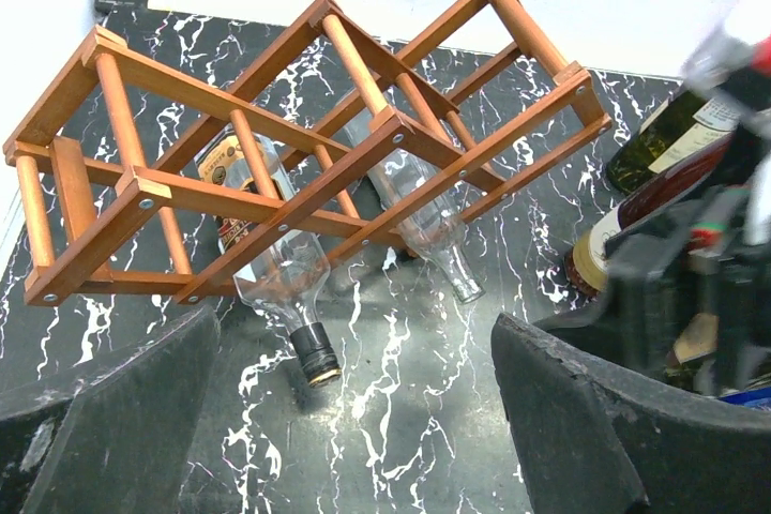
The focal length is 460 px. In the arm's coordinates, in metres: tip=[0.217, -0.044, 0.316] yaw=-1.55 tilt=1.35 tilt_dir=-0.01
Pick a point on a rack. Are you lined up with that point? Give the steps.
Rack: pixel (154, 190)
Going straight down, the gripper lands at: (308, 432)
Gap right in the picture ≈ -0.098 m
Gap up in the picture ≈ 0.094 m
Picture right, in the arm's axes = (cos(yaw), sin(yaw)) = (cos(-1.55), sin(-1.55)) = (0.021, -1.000)
Picture up, in the arm's axes = (-sin(yaw), cos(yaw)) = (1.000, 0.021)
Move = gap right × picture right + gap up × picture up = -0.098 × (0.021, -1.000) + 0.094 × (1.000, 0.021) = (0.092, 0.100) m
New position = tip + move = (0.217, -0.044) + (0.092, 0.100) = (0.309, 0.056) m
Length of the move = √(0.092² + 0.100²) = 0.136 m
Lined up (within 0.02 m)? 0.136 ≥ 0.02, so no
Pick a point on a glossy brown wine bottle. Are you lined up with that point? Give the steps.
Glossy brown wine bottle: pixel (586, 262)
Going straight down, the gripper lands at: (308, 432)
Gap right in the picture ≈ 0.285 m
Gap up in the picture ≈ 0.171 m
Picture right, in the arm's axes = (cos(yaw), sin(yaw)) = (cos(-1.55), sin(-1.55)) = (0.021, -1.000)
Picture up, in the arm's axes = (-sin(yaw), cos(yaw)) = (1.000, 0.021)
Move = gap right × picture right + gap up × picture up = 0.285 × (0.021, -1.000) + 0.171 × (1.000, 0.021) = (0.177, -0.281) m
New position = tip + move = (0.217, -0.044) + (0.177, -0.281) = (0.394, -0.325) m
Length of the move = √(0.177² + (-0.281)²) = 0.332 m
Lined up (within 0.02 m)? 0.332 ≥ 0.02, so no
